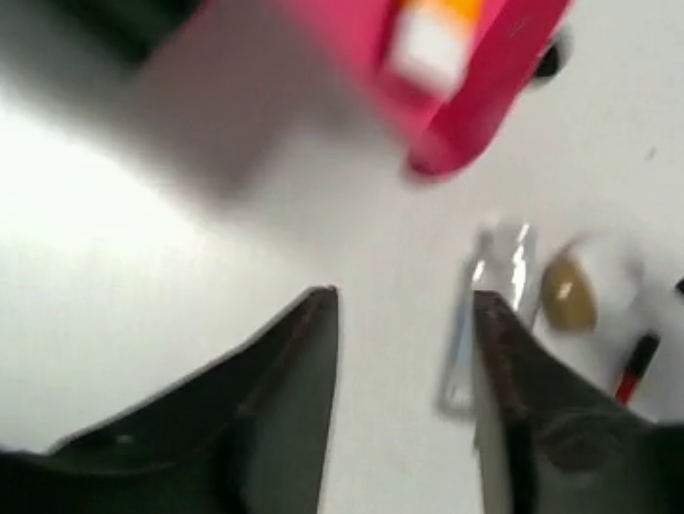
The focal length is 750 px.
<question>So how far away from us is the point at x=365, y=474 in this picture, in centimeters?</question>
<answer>43 cm</answer>
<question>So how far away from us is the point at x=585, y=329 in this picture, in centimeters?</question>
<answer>49 cm</answer>
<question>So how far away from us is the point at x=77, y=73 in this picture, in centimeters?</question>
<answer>37 cm</answer>
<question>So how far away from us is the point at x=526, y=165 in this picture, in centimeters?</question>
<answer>50 cm</answer>
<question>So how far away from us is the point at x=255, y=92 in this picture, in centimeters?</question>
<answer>41 cm</answer>
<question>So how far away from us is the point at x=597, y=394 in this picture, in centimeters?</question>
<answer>9 cm</answer>
